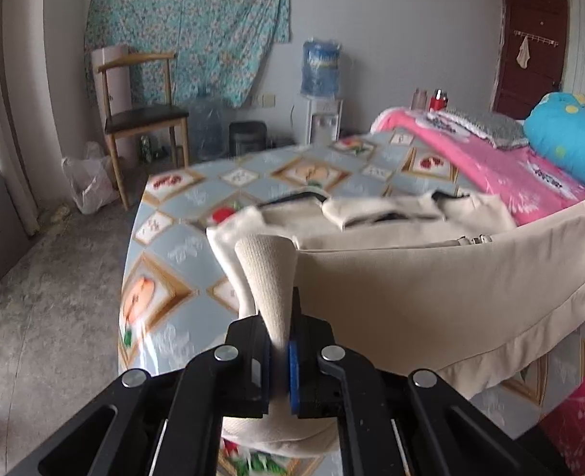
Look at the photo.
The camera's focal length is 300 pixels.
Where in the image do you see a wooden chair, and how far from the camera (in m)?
143,110, 1.287 metres

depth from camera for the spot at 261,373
~0.077 metres

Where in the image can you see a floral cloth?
191,14

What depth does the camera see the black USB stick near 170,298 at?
not in frame

